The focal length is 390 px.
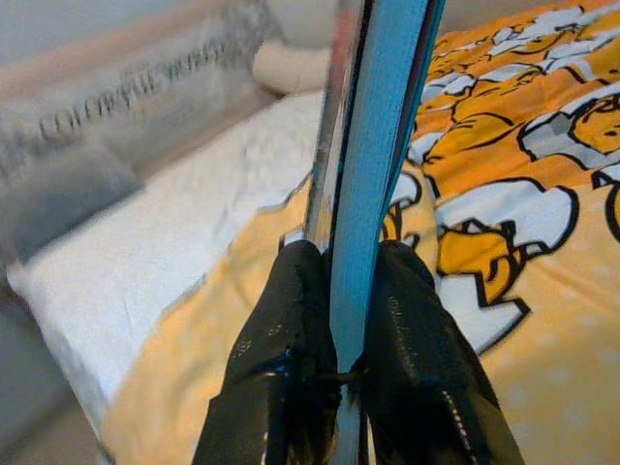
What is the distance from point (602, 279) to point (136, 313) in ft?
1.664

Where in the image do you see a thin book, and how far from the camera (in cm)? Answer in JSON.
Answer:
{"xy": [372, 145], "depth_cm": 6.8}

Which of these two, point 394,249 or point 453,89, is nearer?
point 394,249

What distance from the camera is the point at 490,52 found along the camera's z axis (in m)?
0.825

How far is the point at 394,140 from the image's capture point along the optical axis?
0.223 feet

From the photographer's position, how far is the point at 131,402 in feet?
0.975

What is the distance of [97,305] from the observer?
604 mm

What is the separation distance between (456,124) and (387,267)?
0.512 meters

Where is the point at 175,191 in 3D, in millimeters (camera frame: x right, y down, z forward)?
(-348, -99, 1001)

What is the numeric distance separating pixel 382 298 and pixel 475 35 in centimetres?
113.1

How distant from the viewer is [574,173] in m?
0.336

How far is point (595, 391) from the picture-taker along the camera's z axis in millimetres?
190

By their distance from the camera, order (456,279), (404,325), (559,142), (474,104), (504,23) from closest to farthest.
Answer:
(404,325), (456,279), (559,142), (474,104), (504,23)

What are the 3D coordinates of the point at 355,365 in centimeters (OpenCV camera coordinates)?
(0.8, 2.6, 7.6)

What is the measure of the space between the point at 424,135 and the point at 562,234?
32.4cm

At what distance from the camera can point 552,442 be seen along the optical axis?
0.593ft

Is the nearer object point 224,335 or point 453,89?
point 224,335

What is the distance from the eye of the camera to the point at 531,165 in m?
0.379
